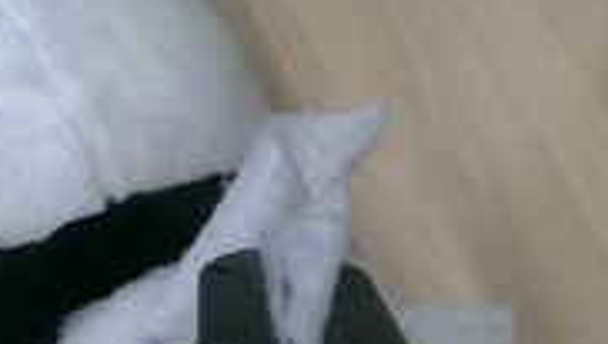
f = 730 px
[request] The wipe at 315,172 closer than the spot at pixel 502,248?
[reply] yes
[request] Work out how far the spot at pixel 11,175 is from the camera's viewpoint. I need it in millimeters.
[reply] 135
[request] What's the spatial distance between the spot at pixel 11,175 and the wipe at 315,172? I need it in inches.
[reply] 2.3
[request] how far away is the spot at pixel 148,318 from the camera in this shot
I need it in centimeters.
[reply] 10.4
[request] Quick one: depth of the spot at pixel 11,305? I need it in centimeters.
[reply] 11.4
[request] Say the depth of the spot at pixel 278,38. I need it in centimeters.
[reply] 29.9
